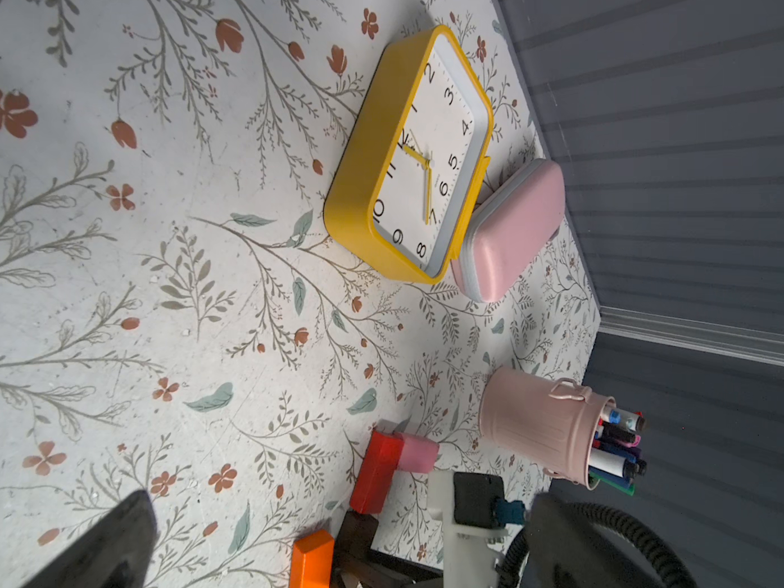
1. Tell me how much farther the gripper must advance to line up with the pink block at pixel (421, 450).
18.5 centimeters.
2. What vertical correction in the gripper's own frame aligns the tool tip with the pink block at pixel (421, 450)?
Down: 18.3 centimeters.
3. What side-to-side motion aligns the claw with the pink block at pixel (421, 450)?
Right: 7.0 centimeters.
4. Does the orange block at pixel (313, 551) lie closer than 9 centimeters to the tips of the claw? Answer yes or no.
No.
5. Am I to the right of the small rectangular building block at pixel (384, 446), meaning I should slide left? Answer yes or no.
No.
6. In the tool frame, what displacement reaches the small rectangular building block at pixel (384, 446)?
Right: 3.3 centimeters, down: 15.2 centimeters, forward: 16.1 centimeters.
